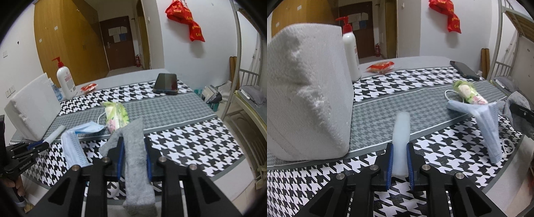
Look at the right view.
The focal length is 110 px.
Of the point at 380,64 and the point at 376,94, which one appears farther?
the point at 380,64

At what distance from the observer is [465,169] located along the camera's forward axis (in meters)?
0.113

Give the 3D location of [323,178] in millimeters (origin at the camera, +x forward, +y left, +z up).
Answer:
(100, 106, -93)

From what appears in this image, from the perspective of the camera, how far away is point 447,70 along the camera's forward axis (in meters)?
0.371

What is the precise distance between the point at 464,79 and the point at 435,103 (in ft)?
0.660

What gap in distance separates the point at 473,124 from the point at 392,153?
0.161 meters

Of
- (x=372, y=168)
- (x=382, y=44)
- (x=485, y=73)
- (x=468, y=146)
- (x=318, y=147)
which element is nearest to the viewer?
(x=372, y=168)

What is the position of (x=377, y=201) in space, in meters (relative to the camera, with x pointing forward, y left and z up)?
(0.088, 0.026, -0.102)

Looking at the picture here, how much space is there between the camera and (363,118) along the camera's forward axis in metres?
0.188

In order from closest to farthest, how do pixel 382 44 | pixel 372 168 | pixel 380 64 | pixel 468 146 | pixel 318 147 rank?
pixel 372 168 → pixel 318 147 → pixel 468 146 → pixel 380 64 → pixel 382 44

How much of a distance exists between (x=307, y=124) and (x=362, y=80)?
0.812 ft

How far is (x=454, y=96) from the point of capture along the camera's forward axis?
0.239m

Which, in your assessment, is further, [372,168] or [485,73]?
[485,73]

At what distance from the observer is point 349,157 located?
131mm

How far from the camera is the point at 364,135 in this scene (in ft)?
0.525

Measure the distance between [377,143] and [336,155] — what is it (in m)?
0.061

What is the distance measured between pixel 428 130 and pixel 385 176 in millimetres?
115

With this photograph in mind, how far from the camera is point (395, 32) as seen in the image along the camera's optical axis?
2196 mm

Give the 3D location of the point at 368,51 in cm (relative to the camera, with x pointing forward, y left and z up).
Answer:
(327.2, 106.1, 193.8)

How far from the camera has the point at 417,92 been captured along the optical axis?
24.6 centimetres

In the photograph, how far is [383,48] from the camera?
9.343ft

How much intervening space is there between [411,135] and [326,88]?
12.8 cm

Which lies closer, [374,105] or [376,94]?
[374,105]
